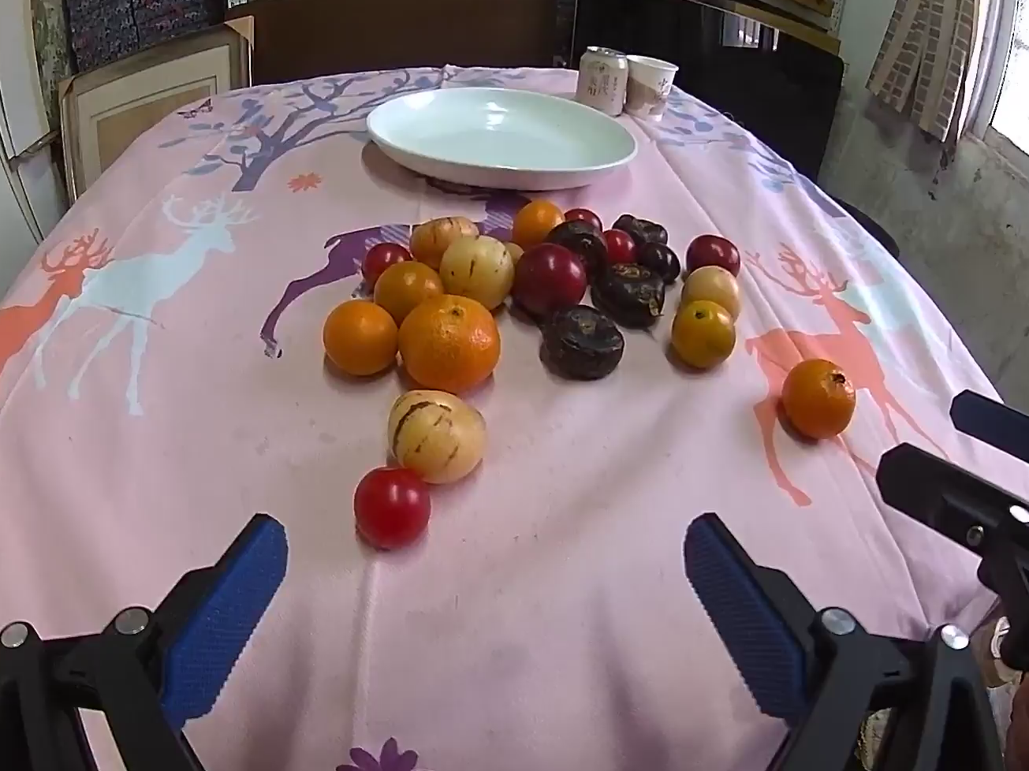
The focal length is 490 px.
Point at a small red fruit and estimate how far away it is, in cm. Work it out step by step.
Location: (391, 506)
Opposite edges: (353, 508), (430, 508)
Size in pixels = 430 - 353 = 77 px
Physical size ≈ 2.8 cm
Depth = focal length · physical size / size in pixels = 490 · 2.8 / 77 = 17.8 cm
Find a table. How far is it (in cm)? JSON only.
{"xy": [98, 536], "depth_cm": 15.9}
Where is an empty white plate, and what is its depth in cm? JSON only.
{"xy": [501, 137], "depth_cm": 45.2}
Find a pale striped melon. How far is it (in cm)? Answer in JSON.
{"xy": [437, 435], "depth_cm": 17.8}
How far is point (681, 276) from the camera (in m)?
0.313
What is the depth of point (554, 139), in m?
0.461
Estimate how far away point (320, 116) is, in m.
0.493
